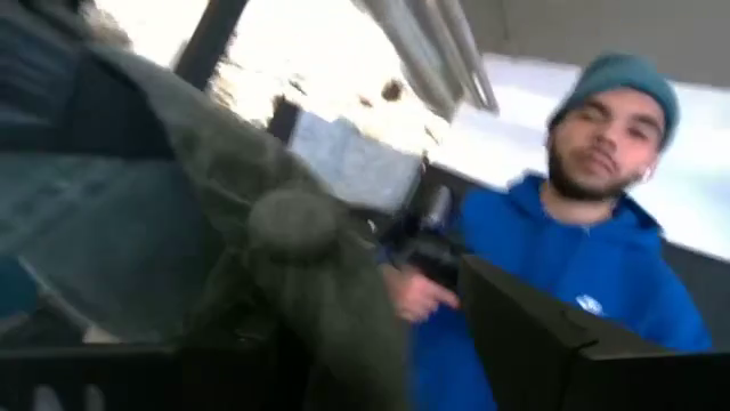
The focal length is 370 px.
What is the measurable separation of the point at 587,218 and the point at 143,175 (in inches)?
30.47

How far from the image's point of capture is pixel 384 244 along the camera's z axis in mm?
562

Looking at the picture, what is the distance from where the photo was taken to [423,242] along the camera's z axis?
565 mm

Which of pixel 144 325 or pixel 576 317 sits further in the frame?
pixel 144 325

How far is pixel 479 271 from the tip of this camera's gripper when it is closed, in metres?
0.025

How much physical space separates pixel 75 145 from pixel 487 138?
10.772ft

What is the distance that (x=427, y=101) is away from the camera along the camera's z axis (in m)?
3.524

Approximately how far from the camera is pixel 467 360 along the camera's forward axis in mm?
658

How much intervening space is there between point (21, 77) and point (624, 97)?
76.3cm

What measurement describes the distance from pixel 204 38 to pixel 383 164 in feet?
6.158

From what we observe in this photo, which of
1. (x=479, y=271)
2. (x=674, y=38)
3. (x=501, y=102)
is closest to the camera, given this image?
(x=479, y=271)

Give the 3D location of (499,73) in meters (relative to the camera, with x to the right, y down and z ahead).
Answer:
(1.190, -1.220, 3.328)

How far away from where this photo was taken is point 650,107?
614mm

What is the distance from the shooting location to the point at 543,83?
3117mm

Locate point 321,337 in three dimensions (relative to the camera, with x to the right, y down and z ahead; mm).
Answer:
(-9, 26, 74)

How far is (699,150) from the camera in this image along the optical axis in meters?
2.311

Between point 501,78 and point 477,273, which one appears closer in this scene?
point 477,273

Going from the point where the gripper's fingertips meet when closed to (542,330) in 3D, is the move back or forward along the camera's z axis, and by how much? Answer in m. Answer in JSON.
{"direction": "back", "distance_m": 0.042}

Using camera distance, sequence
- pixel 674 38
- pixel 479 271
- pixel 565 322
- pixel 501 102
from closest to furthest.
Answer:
pixel 565 322, pixel 479 271, pixel 674 38, pixel 501 102

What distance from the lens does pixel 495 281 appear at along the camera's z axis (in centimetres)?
8.6

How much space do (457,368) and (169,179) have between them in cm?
66.8

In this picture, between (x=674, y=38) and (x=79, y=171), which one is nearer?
(x=79, y=171)

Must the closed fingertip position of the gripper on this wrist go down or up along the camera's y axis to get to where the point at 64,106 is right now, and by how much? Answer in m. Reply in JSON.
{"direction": "up", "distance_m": 0.049}

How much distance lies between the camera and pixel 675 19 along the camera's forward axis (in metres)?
2.200

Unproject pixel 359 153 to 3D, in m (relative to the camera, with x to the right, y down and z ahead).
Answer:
(-0.048, -0.342, 2.303)

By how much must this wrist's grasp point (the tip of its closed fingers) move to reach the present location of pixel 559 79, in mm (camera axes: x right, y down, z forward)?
(1597, -1100, 2960)

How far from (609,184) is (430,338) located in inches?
16.98
